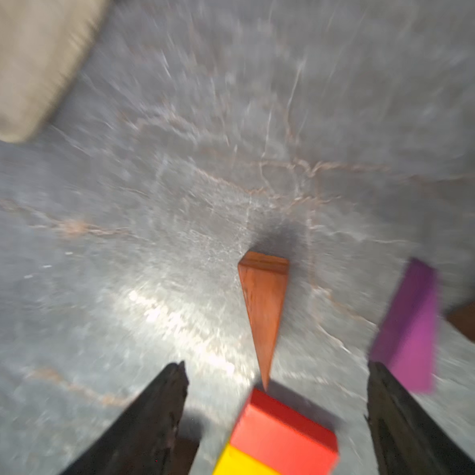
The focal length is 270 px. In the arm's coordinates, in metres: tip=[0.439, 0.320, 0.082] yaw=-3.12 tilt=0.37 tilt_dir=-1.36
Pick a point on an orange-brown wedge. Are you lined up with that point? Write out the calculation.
Orange-brown wedge: pixel (263, 306)
Going straight down, the gripper lands at: (277, 329)
Gap right in the picture ≈ -0.007 m
Gap up in the picture ≈ 0.012 m
Picture right, in the arm's axes = (cos(yaw), sin(yaw)) = (cos(-3.12), sin(-3.12)) = (-1.000, -0.022)
Picture up, in the arm's axes = (-sin(yaw), cos(yaw)) = (0.022, -1.000)
Move = gap right · picture right + gap up · picture up = -0.007 · (-1.000, -0.022) + 0.012 · (0.022, -1.000) = (0.007, -0.012) m
New position = tip + move = (0.439, 0.320) + (0.007, -0.012) = (0.446, 0.308) m
Length of the move = √(0.007² + (-0.012)²) = 0.014 m
Lined up (within 0.02 m)? 0.014 < 0.02, so yes
